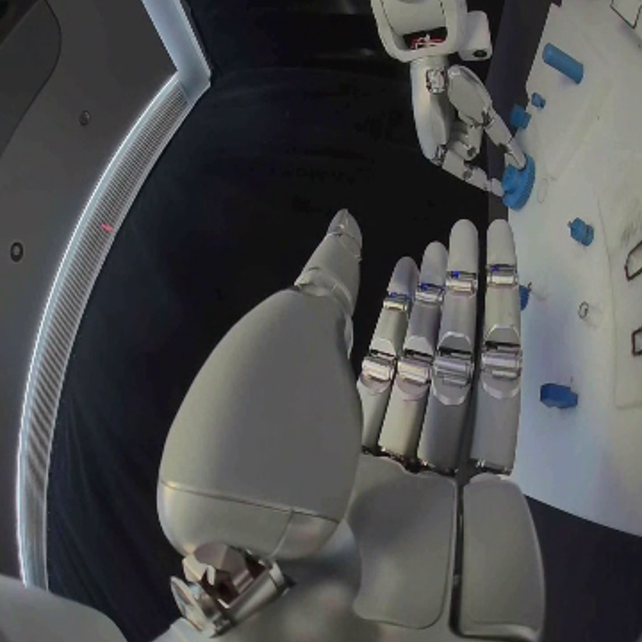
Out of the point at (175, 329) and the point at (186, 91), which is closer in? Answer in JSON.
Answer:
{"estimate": "point at (175, 329)"}
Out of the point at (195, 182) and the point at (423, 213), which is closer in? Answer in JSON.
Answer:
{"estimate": "point at (423, 213)"}
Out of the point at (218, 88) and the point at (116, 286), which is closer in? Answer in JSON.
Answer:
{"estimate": "point at (116, 286)"}
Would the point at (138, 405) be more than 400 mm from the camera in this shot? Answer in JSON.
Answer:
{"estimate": true}
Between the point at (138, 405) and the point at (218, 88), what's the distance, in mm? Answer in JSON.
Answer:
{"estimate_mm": 1408}
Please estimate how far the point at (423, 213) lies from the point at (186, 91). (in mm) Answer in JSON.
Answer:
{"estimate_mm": 1425}
